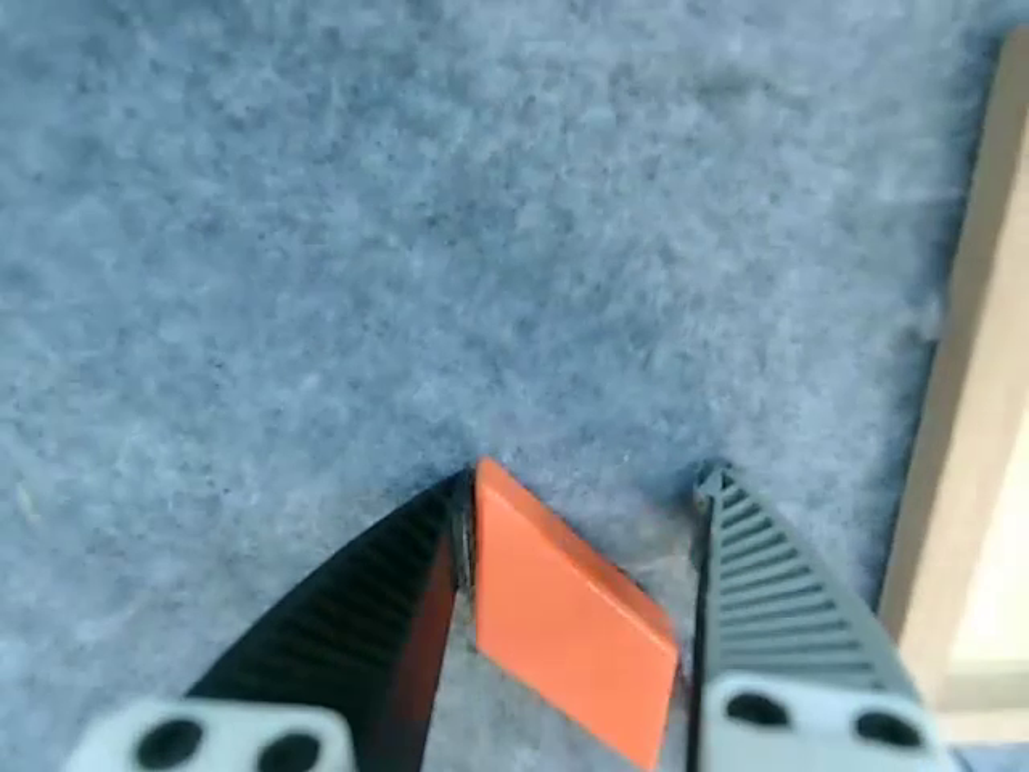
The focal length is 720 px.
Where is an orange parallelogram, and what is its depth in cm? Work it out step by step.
Location: (566, 623)
Opposite edges: (513, 675), (610, 564)
Size in pixels = √((610 − 513)² + (675 − 564)²) = 147 px
Physical size ≈ 2.6 cm
Depth = focal length × physical size ÷ size in pixels = 720 × 2.6 ÷ 147 = 12.7 cm
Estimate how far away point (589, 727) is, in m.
0.13
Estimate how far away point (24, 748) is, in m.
0.15
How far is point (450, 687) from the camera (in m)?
0.14
